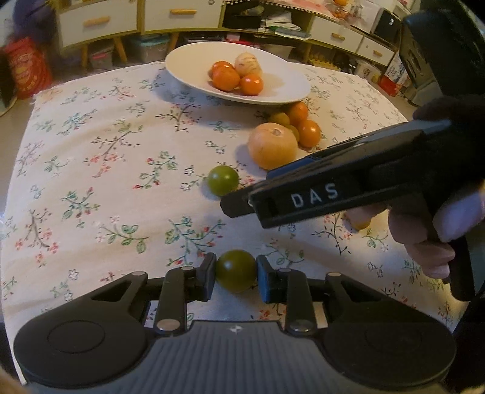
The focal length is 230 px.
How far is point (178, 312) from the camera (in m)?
0.065
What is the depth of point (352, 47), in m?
1.117
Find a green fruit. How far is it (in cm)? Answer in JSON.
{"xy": [235, 270], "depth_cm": 13.5}
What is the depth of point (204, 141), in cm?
24.0
